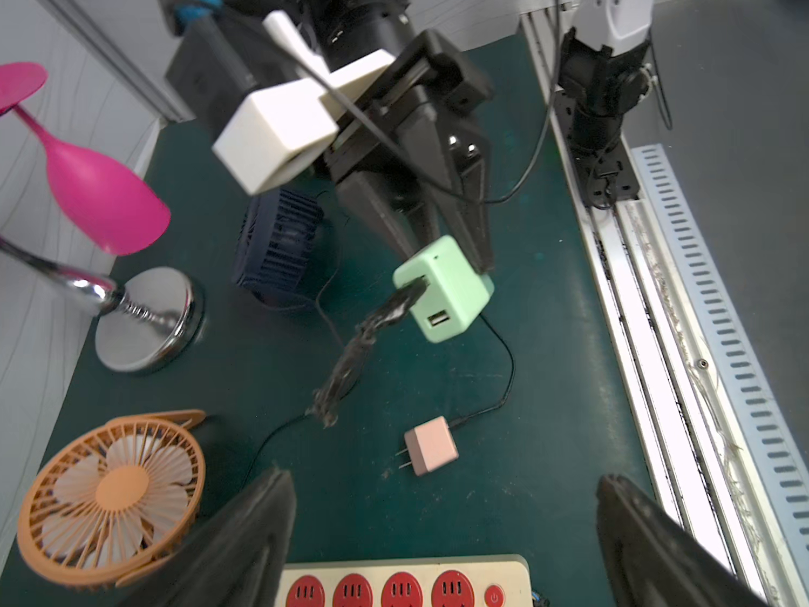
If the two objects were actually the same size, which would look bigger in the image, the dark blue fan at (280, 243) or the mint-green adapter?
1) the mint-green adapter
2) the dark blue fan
1
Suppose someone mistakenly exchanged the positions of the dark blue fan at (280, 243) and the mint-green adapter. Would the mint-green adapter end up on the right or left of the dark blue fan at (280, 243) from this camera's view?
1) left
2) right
1
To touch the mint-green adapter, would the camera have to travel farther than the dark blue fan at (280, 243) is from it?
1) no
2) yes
1
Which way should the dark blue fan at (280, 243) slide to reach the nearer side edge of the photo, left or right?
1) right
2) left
2
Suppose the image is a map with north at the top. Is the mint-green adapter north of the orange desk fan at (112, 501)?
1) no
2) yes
2
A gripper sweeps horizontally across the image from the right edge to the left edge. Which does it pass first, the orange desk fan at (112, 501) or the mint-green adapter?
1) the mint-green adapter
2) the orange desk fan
1
